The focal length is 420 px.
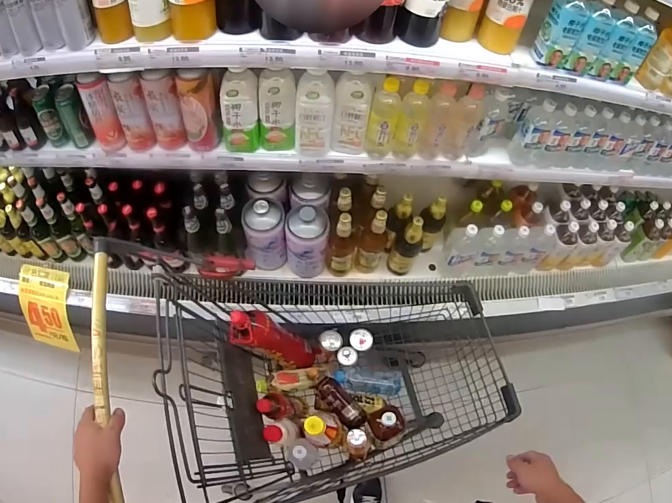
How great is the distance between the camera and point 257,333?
90.0cm

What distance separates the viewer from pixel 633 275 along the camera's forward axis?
1237mm

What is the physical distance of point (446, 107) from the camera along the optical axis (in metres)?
0.801

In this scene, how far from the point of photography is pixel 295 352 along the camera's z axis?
38.92 inches

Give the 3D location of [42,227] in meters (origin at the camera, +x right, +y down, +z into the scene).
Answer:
(-0.828, -0.032, 0.955)

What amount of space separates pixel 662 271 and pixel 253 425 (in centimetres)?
149.2

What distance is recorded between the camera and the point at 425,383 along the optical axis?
3.520 ft

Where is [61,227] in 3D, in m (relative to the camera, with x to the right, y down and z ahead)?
(-0.766, -0.037, 0.974)

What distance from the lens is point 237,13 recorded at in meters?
0.630

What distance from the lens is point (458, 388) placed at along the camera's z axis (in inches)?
40.55

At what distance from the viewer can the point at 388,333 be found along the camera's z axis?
1.122 m

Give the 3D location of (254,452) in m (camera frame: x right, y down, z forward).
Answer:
(-0.176, 0.424, 0.788)

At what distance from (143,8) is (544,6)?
0.734 m

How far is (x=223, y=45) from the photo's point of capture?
62.8 cm
